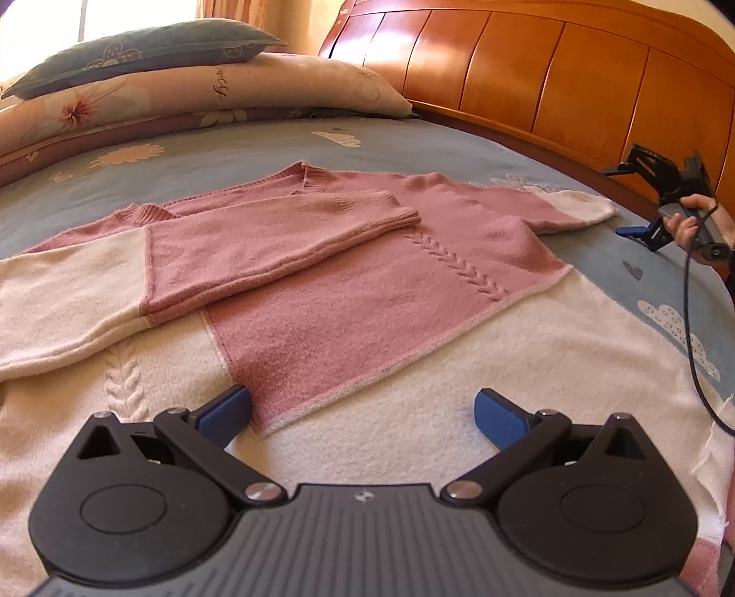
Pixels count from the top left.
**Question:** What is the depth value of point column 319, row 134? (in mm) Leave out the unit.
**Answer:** 577

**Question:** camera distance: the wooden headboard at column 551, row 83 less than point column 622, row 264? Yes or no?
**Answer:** No.

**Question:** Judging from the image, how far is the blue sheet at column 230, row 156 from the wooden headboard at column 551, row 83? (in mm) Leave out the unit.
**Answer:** 803

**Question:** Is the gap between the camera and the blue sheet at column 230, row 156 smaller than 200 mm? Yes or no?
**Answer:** No.

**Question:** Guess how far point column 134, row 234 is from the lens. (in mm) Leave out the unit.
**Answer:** 216

